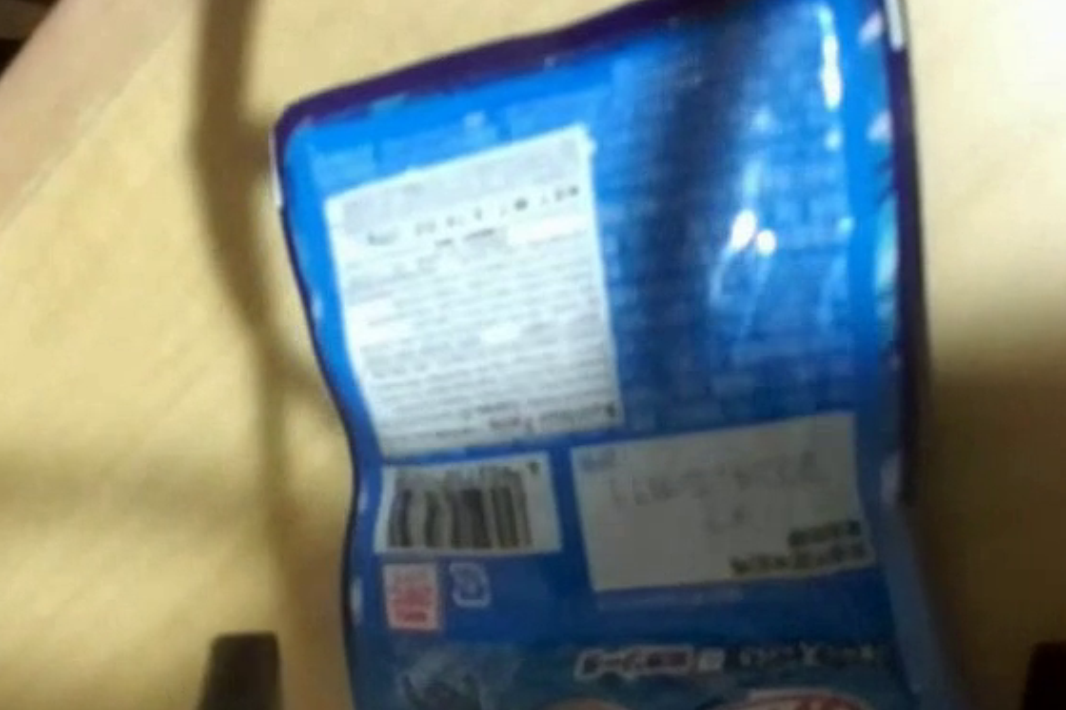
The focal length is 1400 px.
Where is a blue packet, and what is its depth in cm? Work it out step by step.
Location: (638, 611)
Edges: (349, 517), (910, 445)
Span in the image = √((910 − 349)² + (517 − 445)²) = 566 px
Real span ≈ 7.4 cm
Distance = focal length × real span ÷ span in the image = 1400 × 7.4 ÷ 566 = 18.3 cm
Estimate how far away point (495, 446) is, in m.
0.18
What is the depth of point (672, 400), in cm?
16.4
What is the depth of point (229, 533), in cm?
22.7
